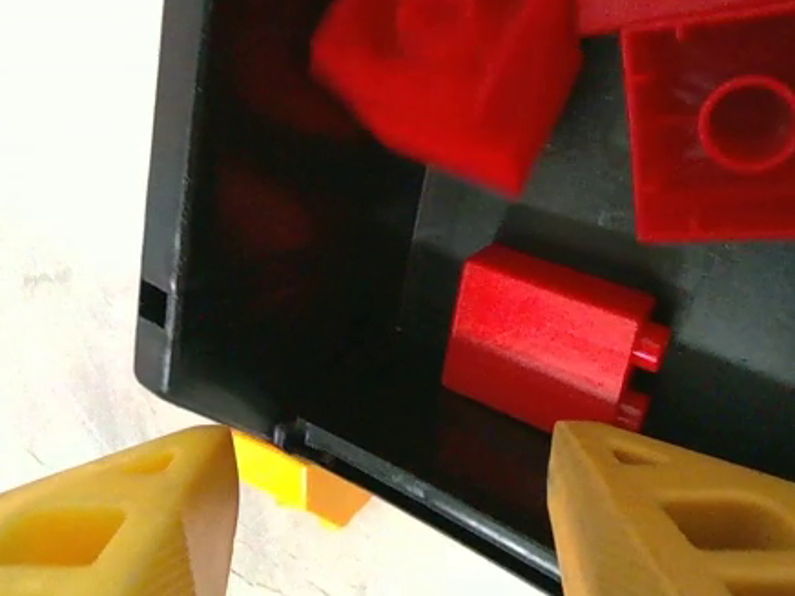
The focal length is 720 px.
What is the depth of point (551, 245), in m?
0.160
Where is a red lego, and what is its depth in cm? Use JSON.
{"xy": [546, 345], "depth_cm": 14.8}
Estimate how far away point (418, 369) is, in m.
0.172
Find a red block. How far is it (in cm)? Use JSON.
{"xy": [445, 41], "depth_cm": 12.4}
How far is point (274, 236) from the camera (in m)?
0.134
